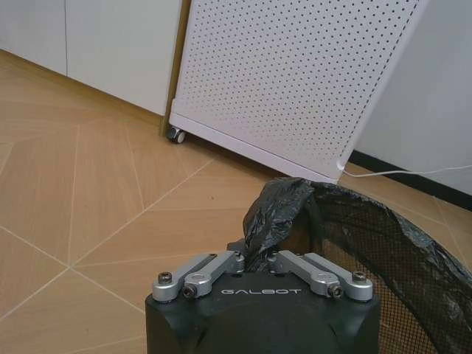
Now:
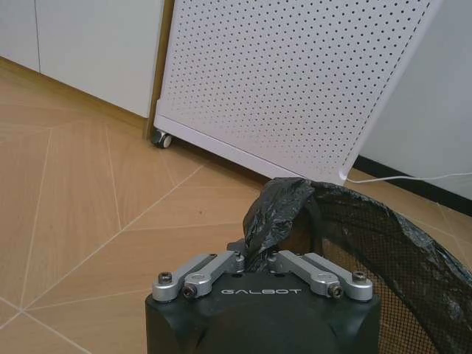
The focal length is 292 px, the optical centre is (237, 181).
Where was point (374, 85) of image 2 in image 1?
[366, 83]
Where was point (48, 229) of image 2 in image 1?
[83, 207]
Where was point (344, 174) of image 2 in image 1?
[342, 165]
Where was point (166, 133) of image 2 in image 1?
[180, 130]
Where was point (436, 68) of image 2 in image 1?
[430, 70]
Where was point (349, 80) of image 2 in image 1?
[343, 79]
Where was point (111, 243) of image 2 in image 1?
[137, 219]
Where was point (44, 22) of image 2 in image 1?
[73, 31]
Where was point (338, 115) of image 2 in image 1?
[335, 111]
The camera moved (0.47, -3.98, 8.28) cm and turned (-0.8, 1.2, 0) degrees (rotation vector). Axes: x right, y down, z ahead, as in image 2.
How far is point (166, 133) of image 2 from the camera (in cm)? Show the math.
In image 1: (180, 130)
Lens distortion: small
Corrected for the turn = (180, 130) rotated by (0.8, -1.2, 0) degrees = (173, 126)
Parallax in x = 173 - 166 = 7 px, too small to triangulate
Depth by eye ≈ 85.4 cm
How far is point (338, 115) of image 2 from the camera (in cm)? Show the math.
In image 1: (335, 111)
Lens distortion: small
Corrected for the turn = (335, 111) rotated by (0.8, -1.2, 0) degrees = (329, 107)
Parallax in x = 329 - 338 = -9 px, too small to triangulate
Depth by eye ≈ 66.4 cm
